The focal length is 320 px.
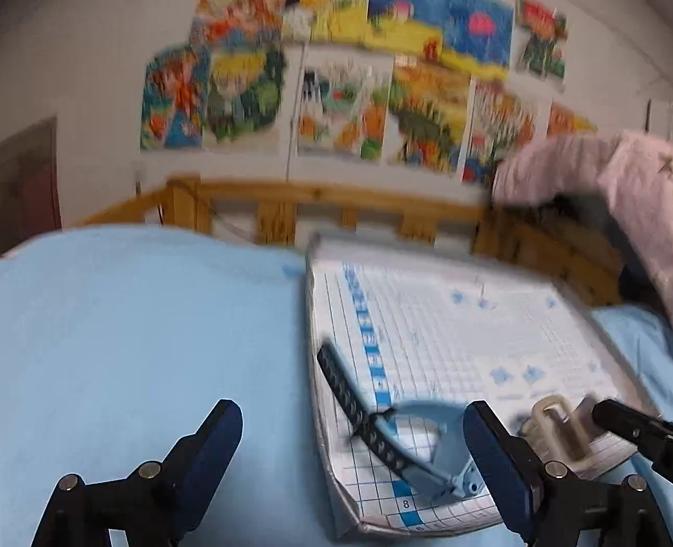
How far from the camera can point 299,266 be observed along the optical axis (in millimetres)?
292

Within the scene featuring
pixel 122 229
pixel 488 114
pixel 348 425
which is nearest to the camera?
pixel 348 425

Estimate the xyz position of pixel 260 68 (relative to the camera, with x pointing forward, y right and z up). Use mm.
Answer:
(823, -239, 641)

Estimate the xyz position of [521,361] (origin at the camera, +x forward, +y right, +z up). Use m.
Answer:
(0.243, 0.165, -0.074)

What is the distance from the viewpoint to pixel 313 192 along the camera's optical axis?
0.942 m

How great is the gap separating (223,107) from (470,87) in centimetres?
77.6

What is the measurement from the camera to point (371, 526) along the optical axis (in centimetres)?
9.6

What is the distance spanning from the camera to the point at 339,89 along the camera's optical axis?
0.860 meters

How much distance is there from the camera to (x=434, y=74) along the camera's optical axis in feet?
2.741

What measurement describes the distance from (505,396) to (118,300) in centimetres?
28.0

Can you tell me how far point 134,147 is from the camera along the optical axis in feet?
2.915

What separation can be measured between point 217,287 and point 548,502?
0.215m

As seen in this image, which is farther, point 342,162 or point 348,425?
point 342,162

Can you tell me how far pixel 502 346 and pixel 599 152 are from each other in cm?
53.6

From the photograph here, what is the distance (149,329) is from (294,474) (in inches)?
4.57

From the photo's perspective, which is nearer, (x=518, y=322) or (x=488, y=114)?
(x=518, y=322)

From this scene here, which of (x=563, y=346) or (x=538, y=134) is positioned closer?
(x=563, y=346)

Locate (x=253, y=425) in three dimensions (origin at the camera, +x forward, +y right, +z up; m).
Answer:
(0.154, -0.045, -0.080)

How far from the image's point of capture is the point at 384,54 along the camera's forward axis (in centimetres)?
81.3

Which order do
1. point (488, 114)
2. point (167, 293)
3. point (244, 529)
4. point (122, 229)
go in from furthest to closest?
point (488, 114)
point (122, 229)
point (167, 293)
point (244, 529)

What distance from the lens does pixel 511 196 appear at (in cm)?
80.6

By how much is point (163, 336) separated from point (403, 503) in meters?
0.161

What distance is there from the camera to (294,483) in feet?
0.451
